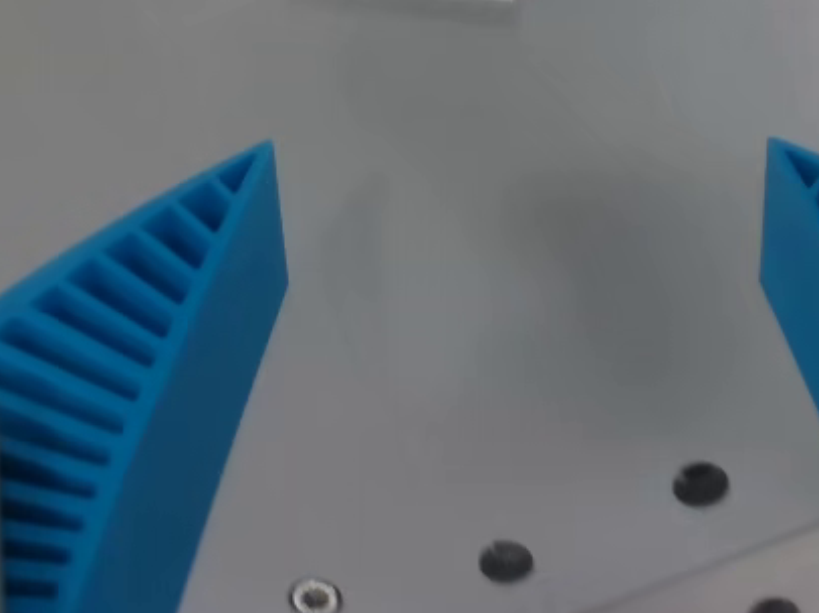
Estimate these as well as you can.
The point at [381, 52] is 0.0 cm above the table.
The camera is 31.9 cm above the table.
